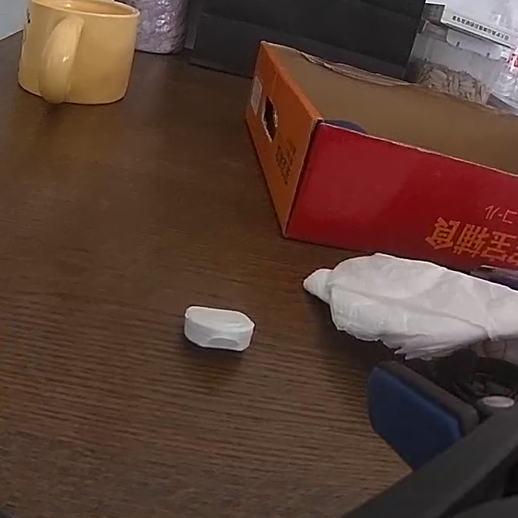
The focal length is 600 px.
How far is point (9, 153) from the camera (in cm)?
36.8
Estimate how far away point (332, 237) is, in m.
0.334
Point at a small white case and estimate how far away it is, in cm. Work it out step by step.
Pixel: (219, 327)
Opposite edges: (184, 325), (253, 333)
Size in the image = √((253 - 184)² + (333 - 325)²) = 69 px
Real size ≈ 2.7 cm
Depth = focal length × real size / size in the image = 600 × 2.7 / 69 = 23.5 cm
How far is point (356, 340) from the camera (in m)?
0.264
